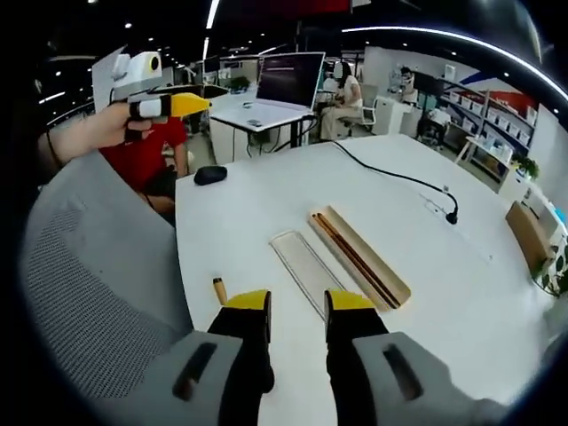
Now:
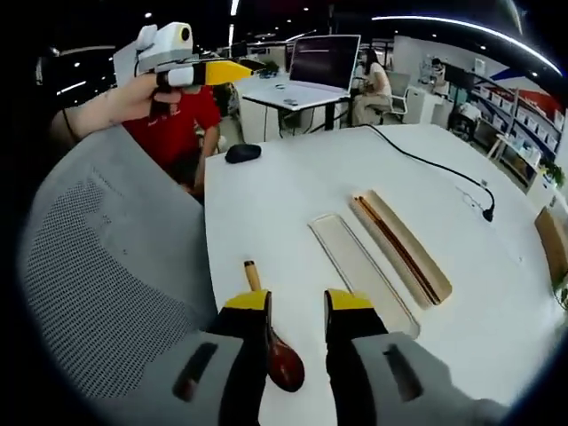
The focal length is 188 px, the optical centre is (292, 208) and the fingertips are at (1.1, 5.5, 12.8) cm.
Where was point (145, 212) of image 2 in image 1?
[122, 235]
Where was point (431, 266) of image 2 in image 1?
[389, 274]
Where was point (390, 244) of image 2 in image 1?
[346, 256]
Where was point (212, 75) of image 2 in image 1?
[177, 108]
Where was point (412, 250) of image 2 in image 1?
[369, 261]
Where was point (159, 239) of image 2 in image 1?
[135, 259]
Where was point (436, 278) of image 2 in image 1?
[394, 284]
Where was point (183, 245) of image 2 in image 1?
[156, 265]
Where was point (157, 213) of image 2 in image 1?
[132, 235]
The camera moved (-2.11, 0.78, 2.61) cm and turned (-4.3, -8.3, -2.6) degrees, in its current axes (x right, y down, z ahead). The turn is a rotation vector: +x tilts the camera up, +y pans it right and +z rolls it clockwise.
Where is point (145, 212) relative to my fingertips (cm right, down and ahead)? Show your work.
Same point in image 1: (122, 235)
Lens distortion: too large to triangulate
Depth ≈ 19.7 cm
Right of the camera ≈ -19.9 cm
Down from the camera ≈ 0.5 cm
Offset = (right, down, depth) - fingertips = (-19.9, 0.5, 19.7) - (1.1, 5.5, 12.8) = (-21.0, -5.0, 6.9) cm
Is that point where the fingertips would close? no
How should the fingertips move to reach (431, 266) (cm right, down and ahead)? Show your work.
Same point in image 1: (389, 274)
Lens distortion: too large to triangulate
Depth ≈ 21.3 cm
Right of the camera ≈ 20.5 cm
Down from the camera ≈ 8.6 cm
Offset = (right, down, depth) - fingertips = (20.5, 8.6, 21.3) - (1.1, 5.5, 12.8) = (19.4, 3.1, 8.5) cm
Is that point where the fingertips would close? no
